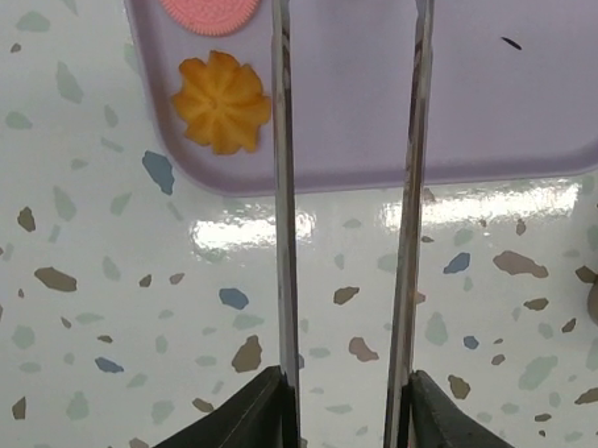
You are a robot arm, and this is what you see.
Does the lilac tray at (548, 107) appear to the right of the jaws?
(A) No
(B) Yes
B
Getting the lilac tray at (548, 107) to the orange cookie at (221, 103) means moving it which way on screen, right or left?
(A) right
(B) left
B
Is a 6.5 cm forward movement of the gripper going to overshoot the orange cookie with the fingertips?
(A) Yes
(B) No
B
